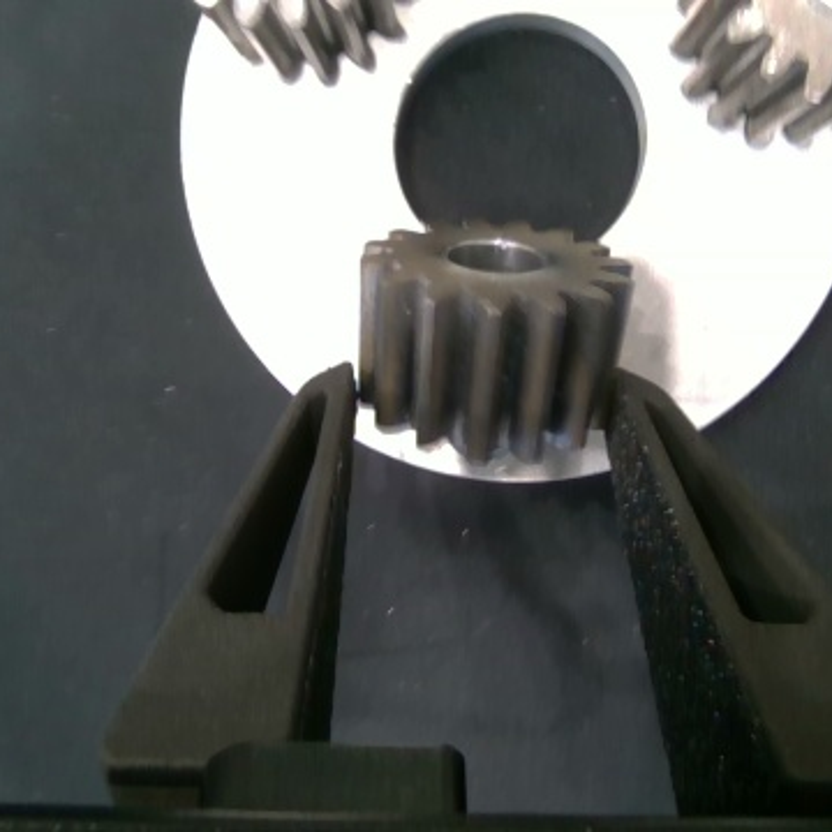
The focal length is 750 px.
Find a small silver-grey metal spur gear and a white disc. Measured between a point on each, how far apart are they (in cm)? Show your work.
Small silver-grey metal spur gear: at (495, 301), depth ≈ 10.8 cm
White disc: at (736, 223), depth ≈ 14.9 cm
Offset across the image ≈ 5.7 cm
Depth offset = 14.9 - 10.8 = 4.1 cm
Straight-line distance = √(offset across the image² + depth offset²) = √(5.7² + 4.1²) = 7.0 cm
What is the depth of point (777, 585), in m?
0.083
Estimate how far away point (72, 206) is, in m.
0.163
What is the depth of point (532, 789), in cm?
17.1
